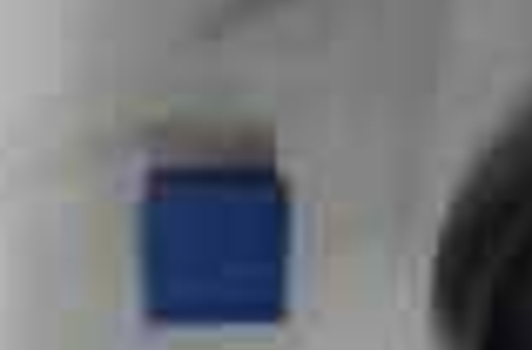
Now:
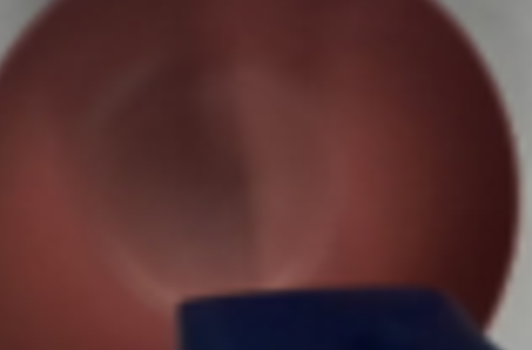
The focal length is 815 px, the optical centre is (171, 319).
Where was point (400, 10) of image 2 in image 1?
out of view
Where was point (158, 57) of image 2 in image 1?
out of view
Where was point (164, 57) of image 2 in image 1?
out of view
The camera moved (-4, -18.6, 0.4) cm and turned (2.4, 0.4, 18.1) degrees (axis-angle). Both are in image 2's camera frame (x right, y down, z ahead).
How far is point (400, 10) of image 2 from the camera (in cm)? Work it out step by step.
Match in image 1: out of view, so can't triangulate
Depth by eye ≈ 25.1 cm
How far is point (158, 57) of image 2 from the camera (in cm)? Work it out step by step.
Match in image 1: out of view, so can't triangulate
Depth by eye ≈ 28.7 cm
